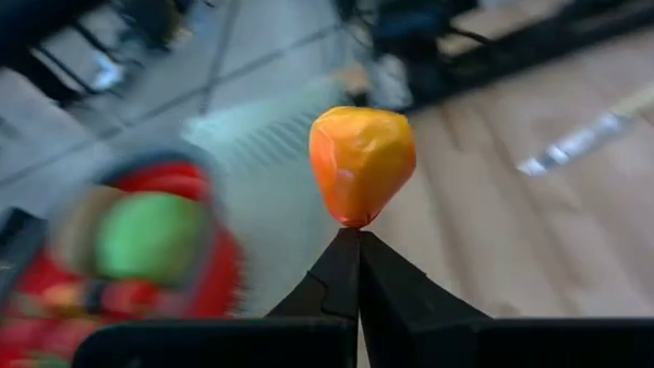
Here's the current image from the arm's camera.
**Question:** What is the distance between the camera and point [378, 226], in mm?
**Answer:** about 404 mm

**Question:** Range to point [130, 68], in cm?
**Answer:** about 370.8 cm

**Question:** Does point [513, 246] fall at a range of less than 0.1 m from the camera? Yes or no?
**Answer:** no

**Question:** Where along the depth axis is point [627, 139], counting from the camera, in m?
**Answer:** about 0.343 m

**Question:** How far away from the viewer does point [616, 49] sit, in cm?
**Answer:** about 40.9 cm

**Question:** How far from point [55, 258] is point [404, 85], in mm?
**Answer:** about 427 mm

